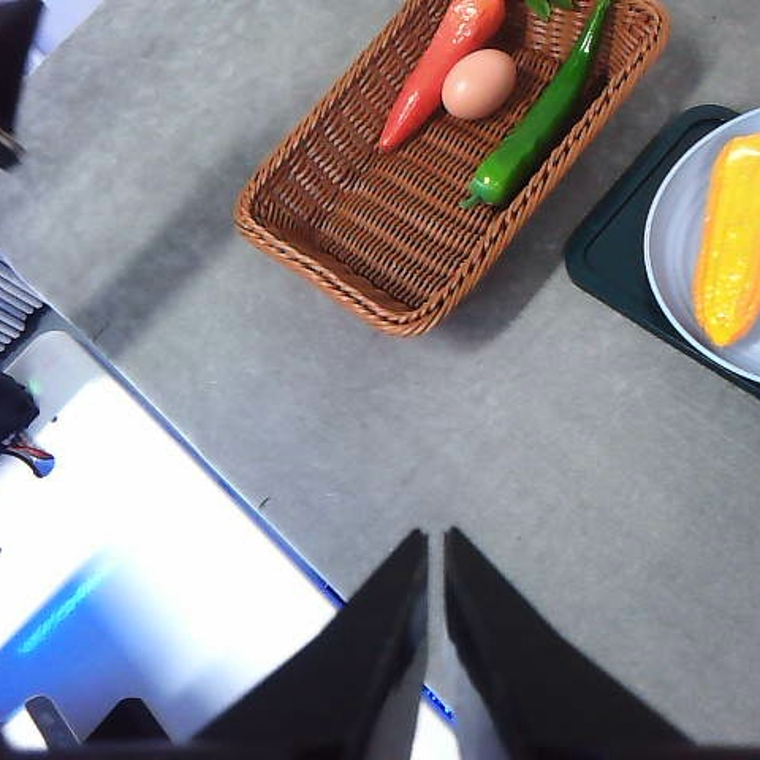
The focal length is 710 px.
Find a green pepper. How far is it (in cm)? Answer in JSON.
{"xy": [505, 170], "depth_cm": 47.9}
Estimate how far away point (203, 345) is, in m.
0.548
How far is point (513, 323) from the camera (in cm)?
48.5
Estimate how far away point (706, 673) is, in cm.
37.8
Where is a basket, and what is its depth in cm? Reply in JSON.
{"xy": [368, 222], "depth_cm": 53.9}
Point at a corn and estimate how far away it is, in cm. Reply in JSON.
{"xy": [752, 173], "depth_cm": 42.5}
